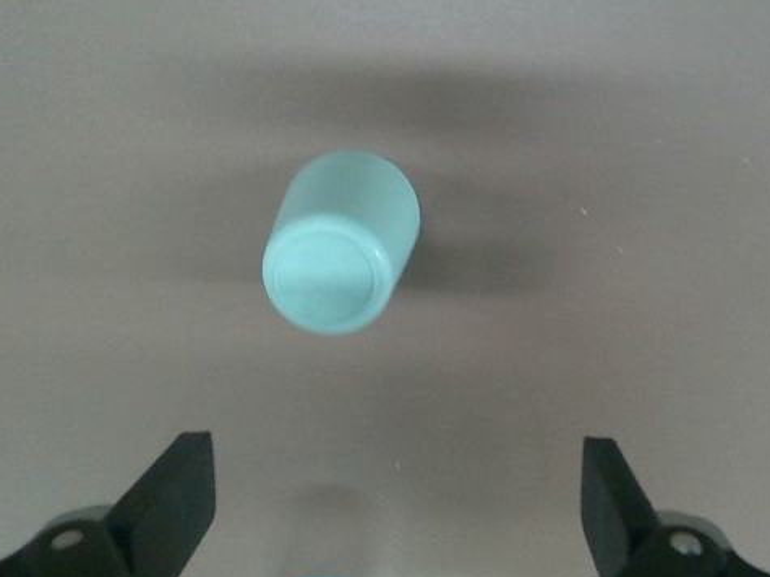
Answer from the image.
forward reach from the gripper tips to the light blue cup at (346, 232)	10.3 cm
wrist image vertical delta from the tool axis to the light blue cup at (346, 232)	4.4 cm up
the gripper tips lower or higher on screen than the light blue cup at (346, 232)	lower
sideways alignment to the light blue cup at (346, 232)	2.9 cm to the left
